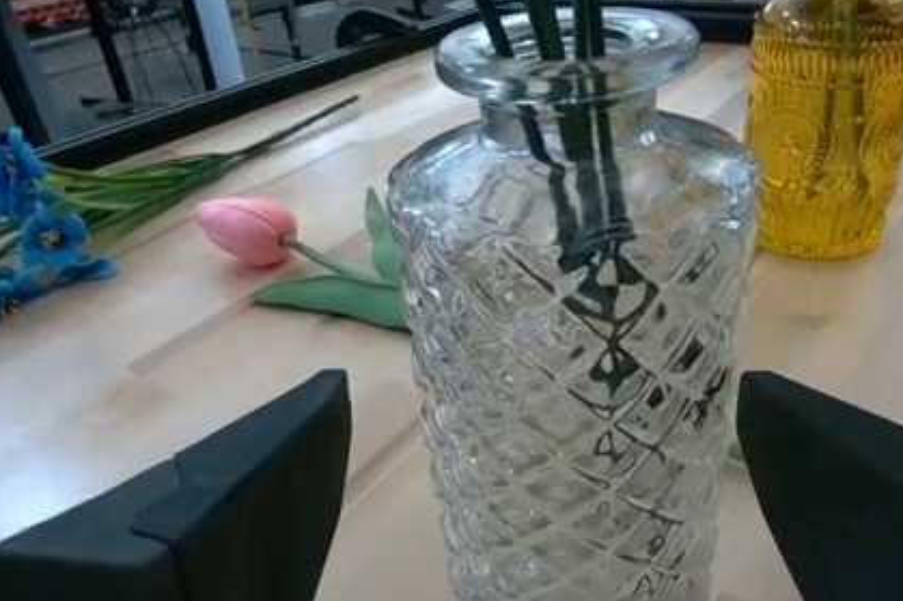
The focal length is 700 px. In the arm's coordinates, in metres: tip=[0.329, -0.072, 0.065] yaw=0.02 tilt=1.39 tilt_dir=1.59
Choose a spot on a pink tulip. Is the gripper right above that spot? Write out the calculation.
Pink tulip: at (246, 225)
Going straight down, the gripper lands at: (549, 399)
Gap right in the picture ~ -0.119 m
Gap up in the picture ~ 0.198 m
Picture right, in the arm's axes = (cos(yaw), sin(yaw)) = (cos(0.02), sin(0.02)) = (1.000, 0.020)
Picture up, in the arm's axes = (-sin(yaw), cos(yaw)) = (-0.020, 1.000)
Move = gap right * picture right + gap up * picture up = -0.119 * (1.000, 0.020) + 0.198 * (-0.020, 1.000) = (-0.123, 0.196) m
Target = tip + move = (0.329, -0.072) + (-0.123, 0.196) = (0.206, 0.124) m
Length of the move = sqrt((-0.123)**2 + 0.196**2) = 0.231 m
Lined up (within 0.02 m)? 0.231 >= 0.02, so no
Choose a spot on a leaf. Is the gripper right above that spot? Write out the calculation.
Leaf: at (332, 294)
Going straight down, the gripper lands at: (549, 399)
Gap right in the picture ~ -0.075 m
Gap up in the picture ~ 0.161 m
Picture right, in the arm's axes = (cos(yaw), sin(yaw)) = (cos(0.02), sin(0.02)) = (1.000, 0.020)
Picture up, in the arm's axes = (-sin(yaw), cos(yaw)) = (-0.020, 1.000)
Move = gap right * picture right + gap up * picture up = -0.075 * (1.000, 0.020) + 0.161 * (-0.020, 1.000) = (-0.078, 0.160) m
Target = tip + move = (0.329, -0.072) + (-0.078, 0.160) = (0.251, 0.088) m
Length of the move = sqrt((-0.078)**2 + 0.160**2) = 0.178 m
Lined up (within 0.02 m)? 0.178 >= 0.02, so no
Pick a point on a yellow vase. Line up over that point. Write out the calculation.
Yellow vase: at (845, 26)
Going straight down, the gripper lands at: (549, 399)
Gap right in the picture ~ 0.123 m
Gap up in the picture ~ 0.180 m
Picture right, in the arm's axes = (cos(yaw), sin(yaw)) = (cos(0.02), sin(0.02)) = (1.000, 0.020)
Picture up, in the arm's axes = (-sin(yaw), cos(yaw)) = (-0.020, 1.000)
Move = gap right * picture right + gap up * picture up = 0.123 * (1.000, 0.020) + 0.180 * (-0.020, 1.000) = (0.119, 0.182) m
Target = tip + move = (0.329, -0.072) + (0.119, 0.182) = (0.448, 0.110) m
Length of the move = sqrt(0.119**2 + 0.182**2) = 0.217 m
Lined up already (within 0.02 m)? 0.217 >= 0.02, so no
